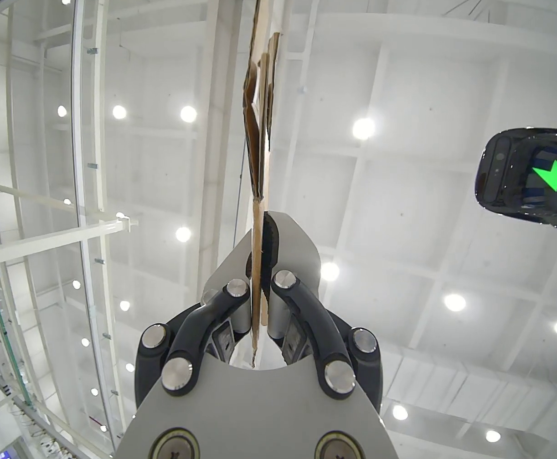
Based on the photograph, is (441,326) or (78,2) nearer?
(78,2)

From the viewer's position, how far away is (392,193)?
118.73 inches

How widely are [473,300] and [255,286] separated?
4.252 meters

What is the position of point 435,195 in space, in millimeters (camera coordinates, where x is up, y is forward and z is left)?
(448, 2851, -2063)

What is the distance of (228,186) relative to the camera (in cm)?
351.3

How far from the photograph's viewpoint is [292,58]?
9.168 feet

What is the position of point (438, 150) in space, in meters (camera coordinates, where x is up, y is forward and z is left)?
(0.976, 2.662, -1.990)

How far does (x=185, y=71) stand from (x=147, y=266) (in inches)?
126.87

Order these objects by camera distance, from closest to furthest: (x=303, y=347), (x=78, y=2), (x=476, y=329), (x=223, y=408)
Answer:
1. (x=223, y=408)
2. (x=303, y=347)
3. (x=78, y=2)
4. (x=476, y=329)

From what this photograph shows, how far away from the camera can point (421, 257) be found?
3.164 meters

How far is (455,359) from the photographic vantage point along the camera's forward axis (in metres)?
3.540

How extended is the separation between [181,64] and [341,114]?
229.9 centimetres

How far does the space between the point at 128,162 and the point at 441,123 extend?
14.668 feet

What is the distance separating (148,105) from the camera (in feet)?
10.017

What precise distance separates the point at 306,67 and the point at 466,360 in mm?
5141

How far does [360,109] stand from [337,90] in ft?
1.296

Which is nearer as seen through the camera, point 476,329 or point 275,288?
point 275,288

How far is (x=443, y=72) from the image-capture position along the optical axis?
7.735 feet

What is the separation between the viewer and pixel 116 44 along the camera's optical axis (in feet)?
9.258

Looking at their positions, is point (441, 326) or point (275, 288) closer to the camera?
point (275, 288)

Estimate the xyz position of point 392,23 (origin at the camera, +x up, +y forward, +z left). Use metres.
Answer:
(2.416, 2.355, -1.338)

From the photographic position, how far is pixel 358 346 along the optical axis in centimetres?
7.1

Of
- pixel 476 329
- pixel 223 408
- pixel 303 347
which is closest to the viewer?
pixel 223 408
